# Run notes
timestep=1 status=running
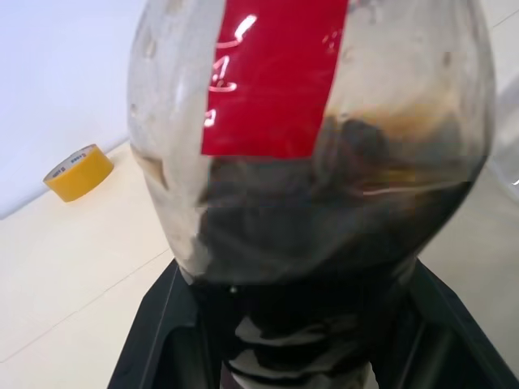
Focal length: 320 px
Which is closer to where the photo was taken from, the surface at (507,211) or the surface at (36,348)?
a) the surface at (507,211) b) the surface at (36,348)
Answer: a)
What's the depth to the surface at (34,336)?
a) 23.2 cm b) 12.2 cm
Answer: a)
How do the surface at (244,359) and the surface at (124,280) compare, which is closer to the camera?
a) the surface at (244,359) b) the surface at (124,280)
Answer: a)
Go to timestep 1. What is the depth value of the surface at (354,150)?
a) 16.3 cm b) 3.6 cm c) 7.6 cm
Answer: c)
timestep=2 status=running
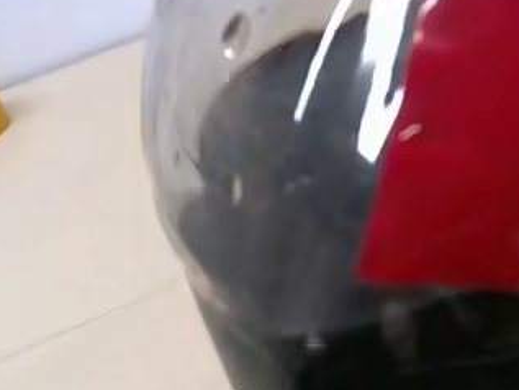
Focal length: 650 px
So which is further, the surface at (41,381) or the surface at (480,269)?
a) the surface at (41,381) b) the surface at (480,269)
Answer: a)
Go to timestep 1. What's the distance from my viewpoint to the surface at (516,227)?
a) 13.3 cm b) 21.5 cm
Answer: a)
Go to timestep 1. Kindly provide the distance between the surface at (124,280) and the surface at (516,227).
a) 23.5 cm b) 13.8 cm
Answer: a)
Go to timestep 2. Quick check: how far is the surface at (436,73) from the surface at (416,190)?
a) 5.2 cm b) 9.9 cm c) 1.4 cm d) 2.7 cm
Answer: c)
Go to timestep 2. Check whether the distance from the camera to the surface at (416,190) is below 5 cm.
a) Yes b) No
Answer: b)
